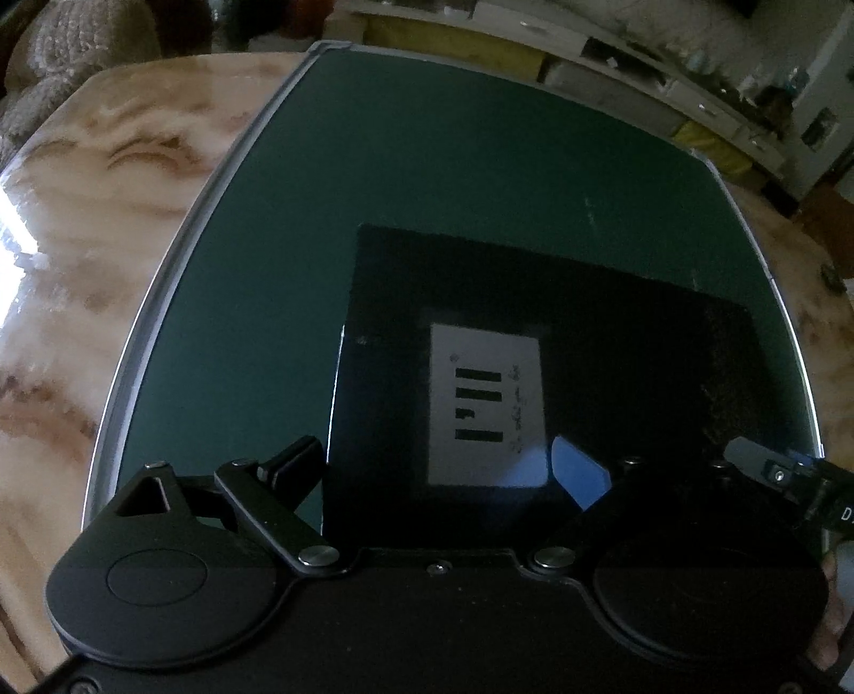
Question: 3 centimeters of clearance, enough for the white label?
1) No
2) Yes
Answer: 1

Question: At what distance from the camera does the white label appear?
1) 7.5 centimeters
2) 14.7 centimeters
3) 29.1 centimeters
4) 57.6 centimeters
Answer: 2

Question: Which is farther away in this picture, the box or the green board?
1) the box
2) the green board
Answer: 2

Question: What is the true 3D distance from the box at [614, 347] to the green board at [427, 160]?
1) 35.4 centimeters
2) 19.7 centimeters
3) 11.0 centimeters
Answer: 2

